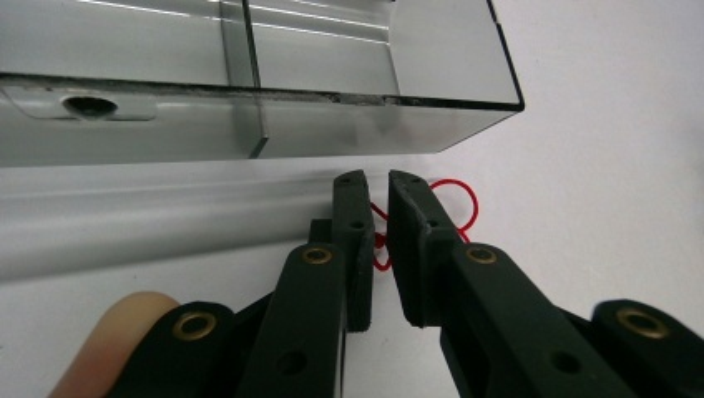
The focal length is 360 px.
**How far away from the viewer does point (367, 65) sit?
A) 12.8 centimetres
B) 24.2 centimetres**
A) 12.8 centimetres

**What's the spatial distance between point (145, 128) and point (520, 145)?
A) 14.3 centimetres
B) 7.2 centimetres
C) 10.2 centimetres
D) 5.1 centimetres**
A) 14.3 centimetres

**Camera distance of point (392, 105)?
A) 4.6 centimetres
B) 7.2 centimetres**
B) 7.2 centimetres

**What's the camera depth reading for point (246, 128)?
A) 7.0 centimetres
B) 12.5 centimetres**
A) 7.0 centimetres

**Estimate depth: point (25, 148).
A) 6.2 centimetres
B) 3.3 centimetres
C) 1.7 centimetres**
A) 6.2 centimetres

